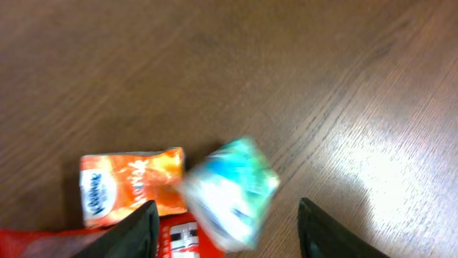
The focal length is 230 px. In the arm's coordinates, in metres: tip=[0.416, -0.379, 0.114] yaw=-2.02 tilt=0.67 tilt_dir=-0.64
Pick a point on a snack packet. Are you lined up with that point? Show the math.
Snack packet: at (127, 178)
Spot straight below the gripper: (209, 193)
Offset right in the picture: about -0.062 m
Offset up in the picture: about 0.012 m
Picture right, in the arm's axes = (cos(yaw), sin(yaw)) = (cos(-2.02), sin(-2.02)) = (-0.434, -0.901)
Picture up, in the arm's axes = (-sin(yaw), cos(yaw)) = (0.901, -0.434)
Move = offset right * picture right + offset up * picture up = -0.062 * (-0.434, -0.901) + 0.012 * (0.901, -0.434) = (0.038, 0.051) m
Target = tip + move = (0.416, -0.379) + (0.038, 0.051) = (0.454, -0.328) m
Length of the move = sqrt(0.038^2 + 0.051^2) = 0.064 m
Lined up (within 0.02 m)? 0.064 >= 0.02, so no
